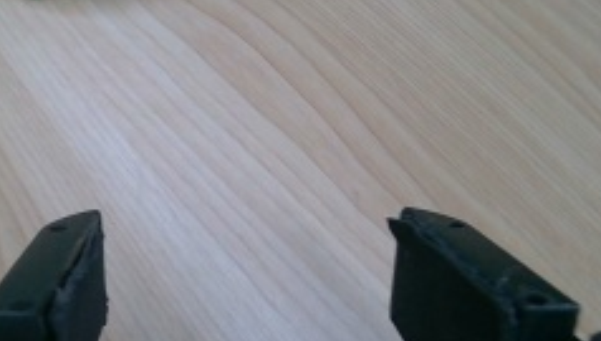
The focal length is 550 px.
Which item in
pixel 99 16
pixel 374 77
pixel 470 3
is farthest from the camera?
pixel 470 3

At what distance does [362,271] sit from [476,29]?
124 mm

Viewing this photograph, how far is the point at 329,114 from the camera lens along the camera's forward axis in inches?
7.56

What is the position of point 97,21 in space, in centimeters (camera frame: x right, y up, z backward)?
(-6.9, 5.1, -18.2)

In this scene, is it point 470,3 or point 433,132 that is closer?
point 433,132

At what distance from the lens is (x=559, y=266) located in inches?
7.43

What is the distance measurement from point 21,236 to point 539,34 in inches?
8.50

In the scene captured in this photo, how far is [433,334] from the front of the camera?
8.9cm

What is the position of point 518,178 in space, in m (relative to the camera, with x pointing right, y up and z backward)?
(0.073, -0.003, -0.203)

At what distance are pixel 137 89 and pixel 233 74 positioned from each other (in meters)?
0.034

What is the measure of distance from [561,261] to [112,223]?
0.142 meters

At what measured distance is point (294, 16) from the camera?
0.695 ft

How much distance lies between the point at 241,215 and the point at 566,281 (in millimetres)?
105

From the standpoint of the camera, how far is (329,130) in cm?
18.9

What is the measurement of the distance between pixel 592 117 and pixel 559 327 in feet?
0.592

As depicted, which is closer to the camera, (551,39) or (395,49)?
(395,49)

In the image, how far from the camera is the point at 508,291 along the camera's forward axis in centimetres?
7.5

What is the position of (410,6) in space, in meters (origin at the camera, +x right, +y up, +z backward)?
(0.042, 0.065, -0.234)

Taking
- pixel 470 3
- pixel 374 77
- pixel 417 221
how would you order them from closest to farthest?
pixel 417 221 < pixel 374 77 < pixel 470 3

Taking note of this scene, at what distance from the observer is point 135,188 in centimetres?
15.5

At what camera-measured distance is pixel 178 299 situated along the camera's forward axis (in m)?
0.142

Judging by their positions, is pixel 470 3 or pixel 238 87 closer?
pixel 238 87

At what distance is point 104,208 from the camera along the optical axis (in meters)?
0.149
